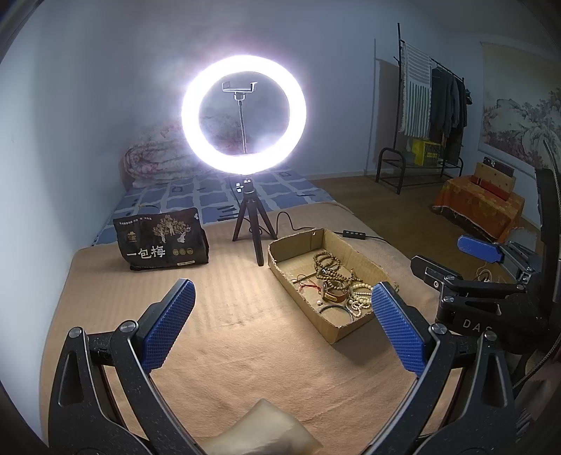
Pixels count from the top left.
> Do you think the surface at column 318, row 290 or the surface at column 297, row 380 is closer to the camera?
the surface at column 297, row 380
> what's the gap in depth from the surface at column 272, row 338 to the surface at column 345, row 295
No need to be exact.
53 mm
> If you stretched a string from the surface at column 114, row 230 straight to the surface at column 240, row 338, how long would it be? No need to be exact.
681 mm
